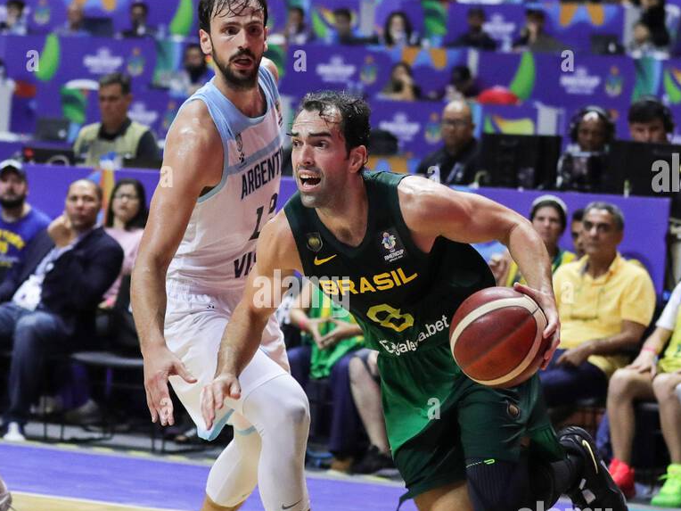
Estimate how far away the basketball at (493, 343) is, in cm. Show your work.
Opposite edges: (498, 286), (498, 387)
Physical span ≈ 27.0 cm
Span in the image = 387 − 286 = 101 px
Focal length ≈ 1630 px
Distance from the camera = focal length × physical span ÷ span in the image = 1630 × 27.0 ÷ 101 = 435.7 cm
